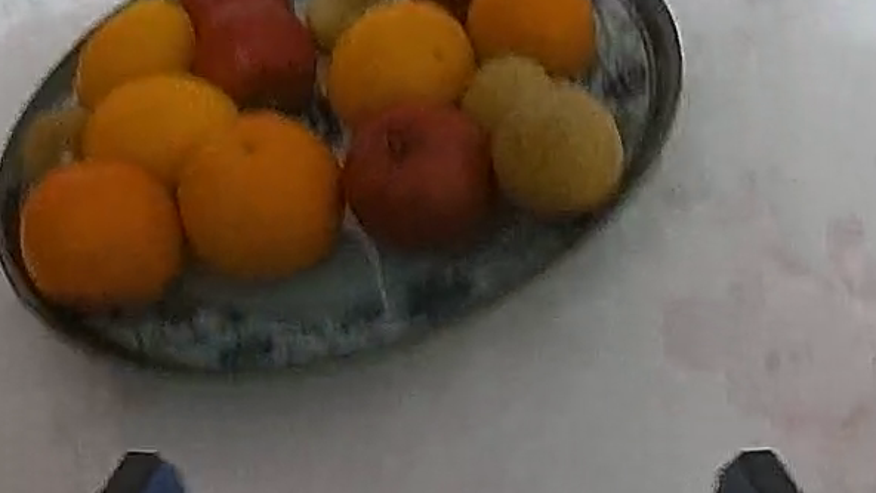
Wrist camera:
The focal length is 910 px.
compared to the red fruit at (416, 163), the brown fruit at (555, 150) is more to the right in this shot.
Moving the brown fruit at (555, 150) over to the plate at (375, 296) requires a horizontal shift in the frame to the left.
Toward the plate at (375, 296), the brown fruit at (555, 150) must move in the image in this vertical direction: down.
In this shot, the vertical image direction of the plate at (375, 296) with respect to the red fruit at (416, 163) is down.
